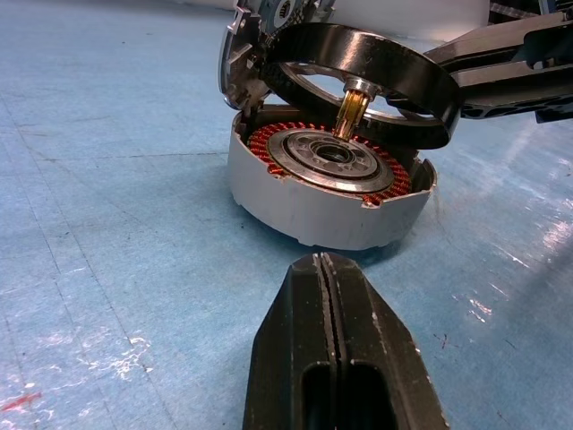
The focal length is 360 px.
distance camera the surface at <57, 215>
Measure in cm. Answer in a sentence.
From where the picture was taken, the surface at <57, 215> is about 13.6cm away.
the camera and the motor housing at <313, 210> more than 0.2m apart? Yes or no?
no
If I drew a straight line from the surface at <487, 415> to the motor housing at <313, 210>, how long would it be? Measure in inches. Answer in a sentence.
The distance from the surface at <487, 415> to the motor housing at <313, 210> is 3.4in.
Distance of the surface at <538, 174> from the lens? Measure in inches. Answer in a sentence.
The range from the camera to the surface at <538, 174> is 11.7in.
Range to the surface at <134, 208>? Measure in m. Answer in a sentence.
Along the camera's viewing axis, the surface at <134, 208> is 0.149m out.
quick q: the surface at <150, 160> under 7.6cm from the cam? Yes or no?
no
